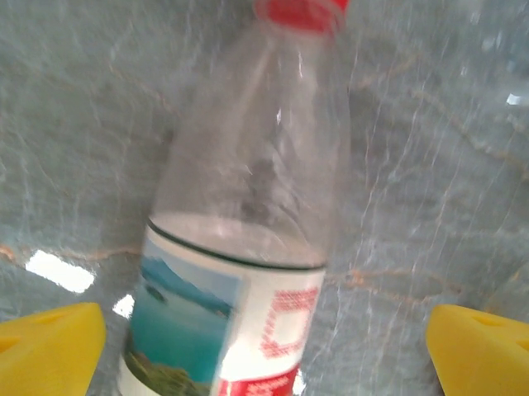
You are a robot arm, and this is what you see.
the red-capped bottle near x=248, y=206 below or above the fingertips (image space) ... above
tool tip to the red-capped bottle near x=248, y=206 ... 2.6 inches
